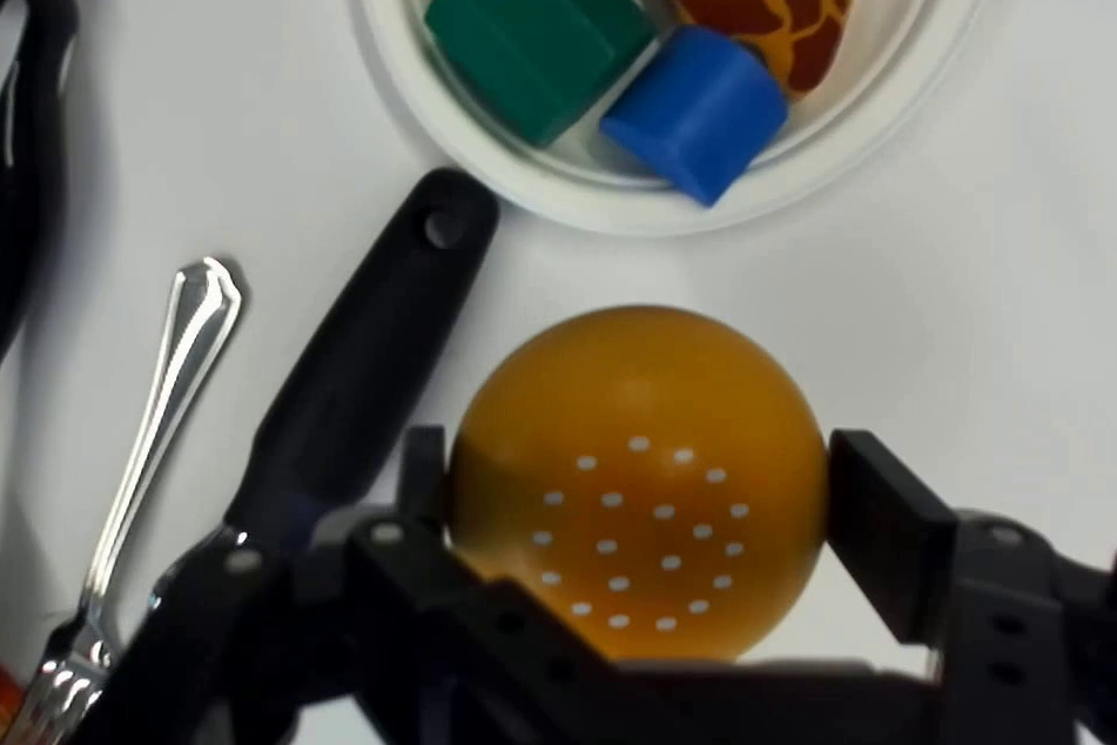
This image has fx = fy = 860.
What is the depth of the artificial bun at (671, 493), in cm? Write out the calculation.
Actual size ≈ 7.0 cm
Endpoints: (490, 375), (807, 582)
Apparent size = sqrt((807 - 490)^2 + (582 - 375)^2) = 379 px
Distance = focal length * actual size / apparent size = 860 * 7.0 / 379 = 15.9 cm
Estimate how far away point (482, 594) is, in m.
0.10
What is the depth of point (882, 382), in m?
0.23
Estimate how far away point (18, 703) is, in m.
0.30
